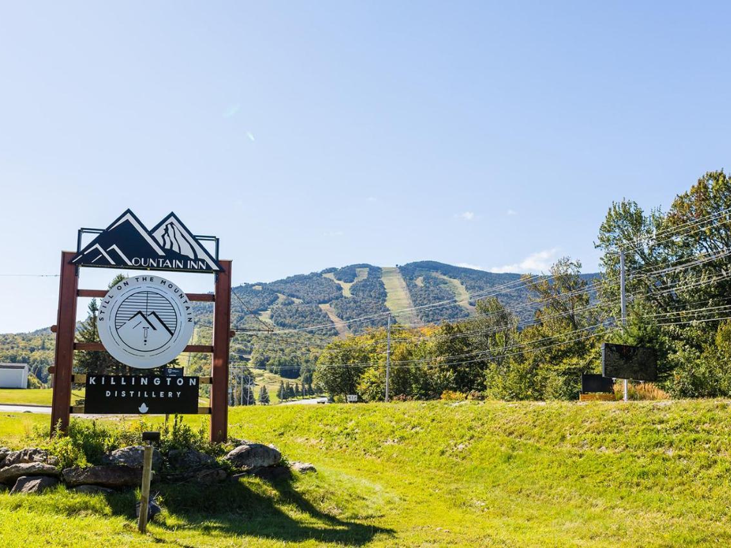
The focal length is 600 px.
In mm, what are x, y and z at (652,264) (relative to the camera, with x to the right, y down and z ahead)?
(26045, -865, 54513)

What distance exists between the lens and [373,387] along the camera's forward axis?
239 feet

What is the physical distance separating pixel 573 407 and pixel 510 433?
2850 millimetres

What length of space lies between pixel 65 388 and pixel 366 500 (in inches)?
337

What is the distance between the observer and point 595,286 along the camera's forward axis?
58.0 meters

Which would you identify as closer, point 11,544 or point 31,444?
point 11,544

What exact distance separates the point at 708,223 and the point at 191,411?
50.6 meters

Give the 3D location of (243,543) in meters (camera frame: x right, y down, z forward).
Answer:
(-2.22, 4.89, 10.79)

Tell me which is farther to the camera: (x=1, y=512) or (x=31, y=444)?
(x=31, y=444)

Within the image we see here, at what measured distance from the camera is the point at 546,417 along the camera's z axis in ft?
78.5

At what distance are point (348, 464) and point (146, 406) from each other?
416 inches

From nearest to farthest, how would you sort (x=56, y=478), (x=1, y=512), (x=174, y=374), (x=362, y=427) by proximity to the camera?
1. (x=1, y=512)
2. (x=56, y=478)
3. (x=174, y=374)
4. (x=362, y=427)

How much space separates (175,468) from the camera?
14446mm

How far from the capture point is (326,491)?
15.7 metres

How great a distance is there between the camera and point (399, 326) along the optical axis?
256 ft

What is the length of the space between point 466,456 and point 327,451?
22.4 ft

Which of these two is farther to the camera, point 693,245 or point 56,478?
point 693,245

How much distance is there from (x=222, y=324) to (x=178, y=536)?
23.4 ft

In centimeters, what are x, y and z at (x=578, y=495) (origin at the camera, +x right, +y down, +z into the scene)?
(634, 660, 1783)

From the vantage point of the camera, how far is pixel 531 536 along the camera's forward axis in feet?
43.9

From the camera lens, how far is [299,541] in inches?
444

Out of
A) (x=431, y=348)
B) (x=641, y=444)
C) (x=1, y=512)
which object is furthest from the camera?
(x=431, y=348)

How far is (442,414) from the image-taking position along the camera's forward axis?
2791 centimetres
